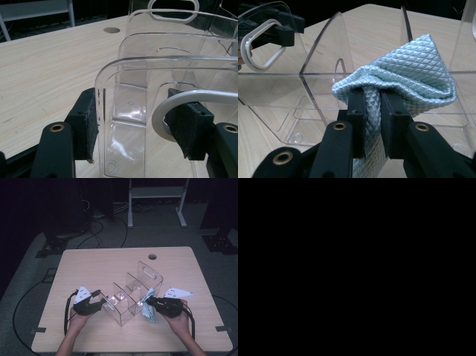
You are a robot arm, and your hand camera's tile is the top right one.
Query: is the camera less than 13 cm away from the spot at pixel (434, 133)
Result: Yes.
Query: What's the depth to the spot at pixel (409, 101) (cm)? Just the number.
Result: 9.8
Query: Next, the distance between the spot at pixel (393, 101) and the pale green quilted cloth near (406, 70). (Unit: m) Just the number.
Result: 0.023
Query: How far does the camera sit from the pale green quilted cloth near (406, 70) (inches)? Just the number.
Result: 3.8
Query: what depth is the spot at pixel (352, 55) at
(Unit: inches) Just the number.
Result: 14.6
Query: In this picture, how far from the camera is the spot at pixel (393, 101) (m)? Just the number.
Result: 0.084
